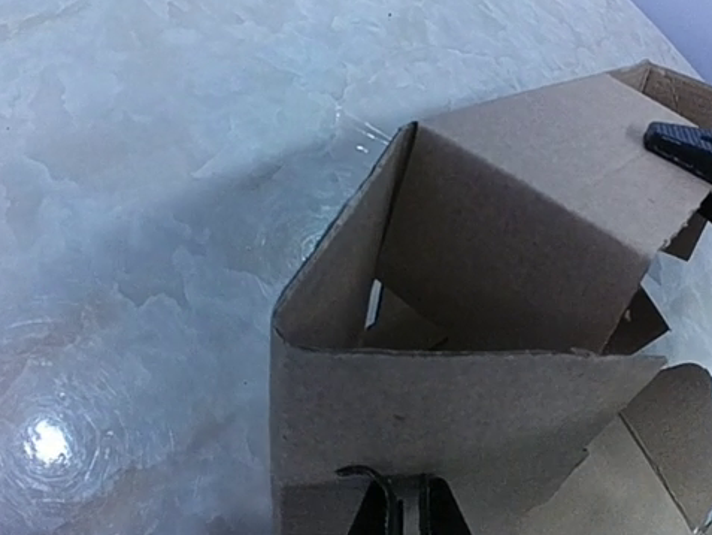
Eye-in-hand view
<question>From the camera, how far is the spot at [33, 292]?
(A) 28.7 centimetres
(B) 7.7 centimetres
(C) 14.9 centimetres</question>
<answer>C</answer>
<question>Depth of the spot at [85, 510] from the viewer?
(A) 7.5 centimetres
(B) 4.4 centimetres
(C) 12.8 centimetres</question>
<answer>C</answer>
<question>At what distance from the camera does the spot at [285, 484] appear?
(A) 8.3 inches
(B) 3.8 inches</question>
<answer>B</answer>
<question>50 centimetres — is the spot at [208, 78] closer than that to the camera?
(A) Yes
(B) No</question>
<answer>A</answer>
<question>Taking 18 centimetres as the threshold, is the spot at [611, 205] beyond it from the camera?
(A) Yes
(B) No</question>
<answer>B</answer>
